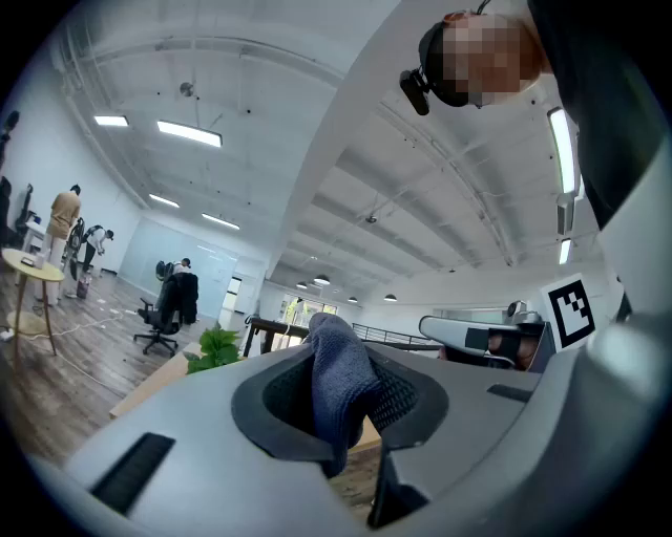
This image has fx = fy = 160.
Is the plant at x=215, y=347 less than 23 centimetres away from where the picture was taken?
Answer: no
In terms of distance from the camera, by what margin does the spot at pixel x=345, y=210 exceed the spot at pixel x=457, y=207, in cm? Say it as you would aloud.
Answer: one hundred twenty-eight centimetres
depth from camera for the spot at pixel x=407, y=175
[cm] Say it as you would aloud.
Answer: two hundred forty-one centimetres
